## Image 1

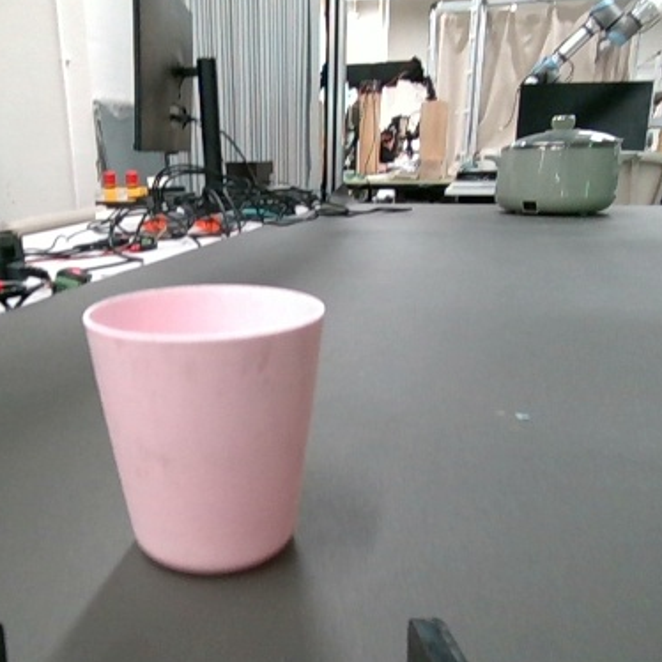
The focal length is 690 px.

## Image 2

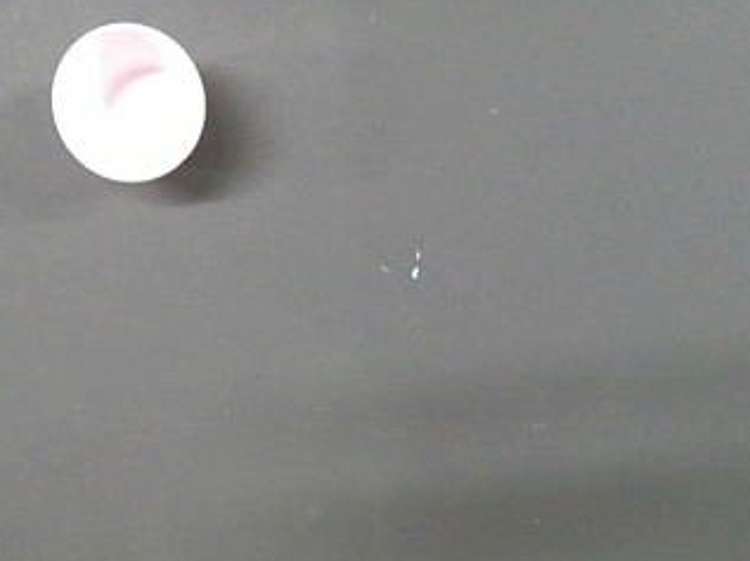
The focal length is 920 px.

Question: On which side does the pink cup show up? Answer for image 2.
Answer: Left.

